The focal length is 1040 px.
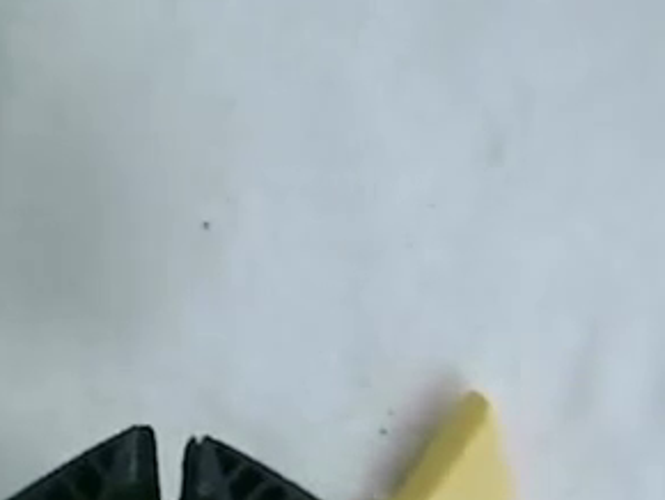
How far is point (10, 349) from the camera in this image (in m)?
0.149

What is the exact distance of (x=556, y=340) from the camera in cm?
16.4

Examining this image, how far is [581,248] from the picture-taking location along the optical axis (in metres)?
0.162

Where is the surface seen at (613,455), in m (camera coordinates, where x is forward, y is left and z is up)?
(0.168, -0.043, -0.032)

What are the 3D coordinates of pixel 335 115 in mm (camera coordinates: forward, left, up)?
(153, 0, 19)

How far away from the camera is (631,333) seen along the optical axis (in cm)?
16.6

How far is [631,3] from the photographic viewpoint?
0.158m

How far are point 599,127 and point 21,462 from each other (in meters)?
0.099

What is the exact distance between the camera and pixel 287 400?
157 millimetres

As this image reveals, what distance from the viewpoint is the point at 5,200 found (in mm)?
146

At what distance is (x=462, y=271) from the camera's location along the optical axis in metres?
0.159

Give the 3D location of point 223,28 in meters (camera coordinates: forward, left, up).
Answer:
(0.148, 0.015, 0.031)

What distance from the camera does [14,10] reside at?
14.3cm

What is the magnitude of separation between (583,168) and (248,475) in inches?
2.86

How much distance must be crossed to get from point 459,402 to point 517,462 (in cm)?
1.3

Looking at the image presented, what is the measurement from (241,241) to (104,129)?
2.6 cm

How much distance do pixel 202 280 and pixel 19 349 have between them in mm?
29
